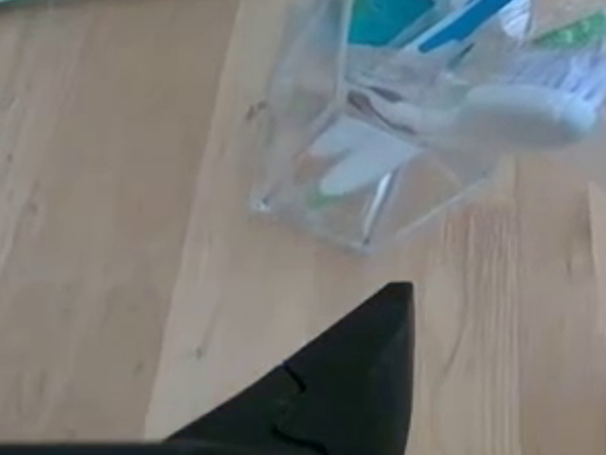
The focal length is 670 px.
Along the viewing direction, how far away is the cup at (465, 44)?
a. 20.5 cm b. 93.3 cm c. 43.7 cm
a. 20.5 cm
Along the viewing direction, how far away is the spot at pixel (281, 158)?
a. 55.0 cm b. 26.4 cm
b. 26.4 cm
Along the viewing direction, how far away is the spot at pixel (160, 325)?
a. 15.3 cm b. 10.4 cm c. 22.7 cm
c. 22.7 cm
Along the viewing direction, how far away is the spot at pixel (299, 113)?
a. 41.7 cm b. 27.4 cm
b. 27.4 cm
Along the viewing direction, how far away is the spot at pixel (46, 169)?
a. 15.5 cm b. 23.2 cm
b. 23.2 cm
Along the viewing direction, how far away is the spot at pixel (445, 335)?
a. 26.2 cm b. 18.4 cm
a. 26.2 cm
